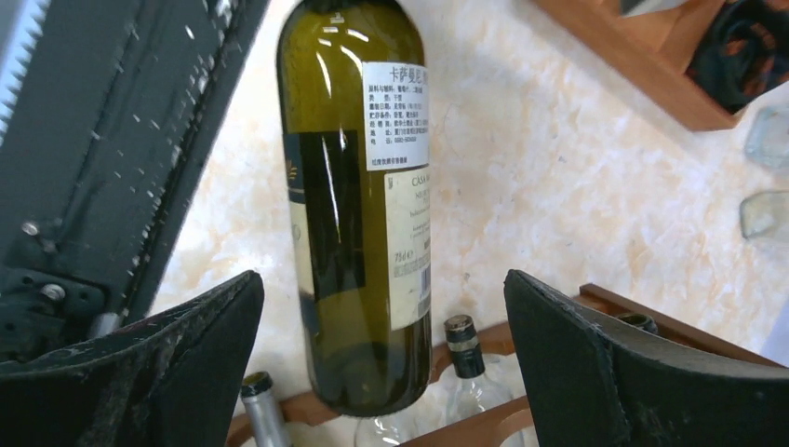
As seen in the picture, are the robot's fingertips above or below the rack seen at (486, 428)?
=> Above.
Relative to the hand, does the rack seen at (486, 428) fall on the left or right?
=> Right.
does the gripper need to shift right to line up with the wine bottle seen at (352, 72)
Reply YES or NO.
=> NO.
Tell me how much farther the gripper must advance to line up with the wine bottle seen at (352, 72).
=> 77 mm.
